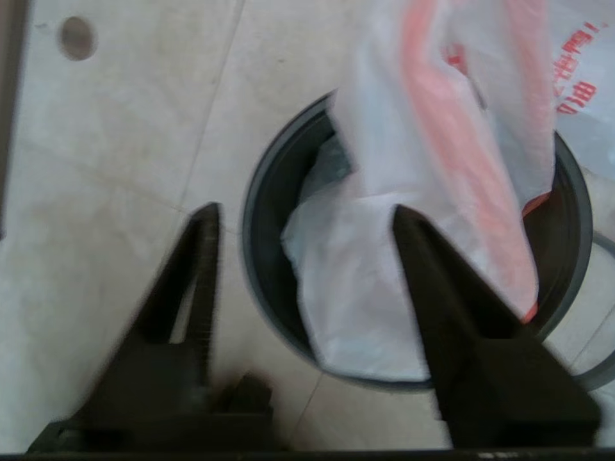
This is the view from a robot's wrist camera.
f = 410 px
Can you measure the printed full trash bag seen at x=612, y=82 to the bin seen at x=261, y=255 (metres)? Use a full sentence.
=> The distance separating the printed full trash bag seen at x=612, y=82 and the bin seen at x=261, y=255 is roughly 0.379 metres.
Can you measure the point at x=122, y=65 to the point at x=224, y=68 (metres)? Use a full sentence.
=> The distance separating the point at x=122, y=65 and the point at x=224, y=68 is roughly 0.156 metres.
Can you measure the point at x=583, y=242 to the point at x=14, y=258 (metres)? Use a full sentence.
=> The distance separating the point at x=583, y=242 and the point at x=14, y=258 is roughly 0.816 metres.
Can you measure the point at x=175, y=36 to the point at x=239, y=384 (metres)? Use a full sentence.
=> The distance separating the point at x=175, y=36 and the point at x=239, y=384 is roughly 0.524 metres.
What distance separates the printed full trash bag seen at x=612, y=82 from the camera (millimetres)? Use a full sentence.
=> Relative to the camera, the printed full trash bag seen at x=612, y=82 sits at a depth of 421 millimetres.
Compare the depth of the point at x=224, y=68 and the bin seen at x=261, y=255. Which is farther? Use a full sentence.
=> Of the two, the point at x=224, y=68 and the bin seen at x=261, y=255, the farther is the point at x=224, y=68.
